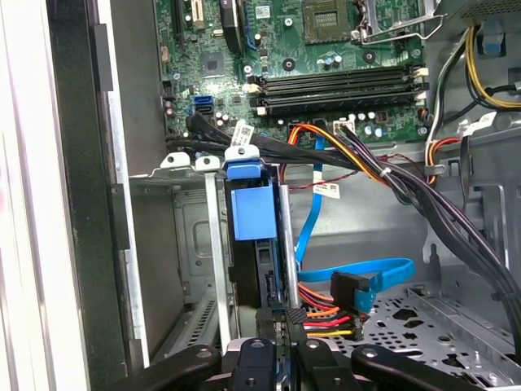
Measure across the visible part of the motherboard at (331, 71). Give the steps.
True span ≈ 23.9 cm
Opposite edges: (160, 71), (425, 71)
Span in the image = 425 - 160 = 265 px
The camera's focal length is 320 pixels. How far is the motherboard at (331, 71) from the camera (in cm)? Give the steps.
Depth = focal length × true span / span in the image = 320 × 23.9 / 265 = 28.9 cm
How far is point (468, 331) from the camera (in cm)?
21.7
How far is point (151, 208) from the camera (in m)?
0.251
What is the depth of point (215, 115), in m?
0.301
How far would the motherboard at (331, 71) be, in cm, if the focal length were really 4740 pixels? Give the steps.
Depth = focal length × true span / span in the image = 4740 × 23.9 / 265 = 427.5 cm
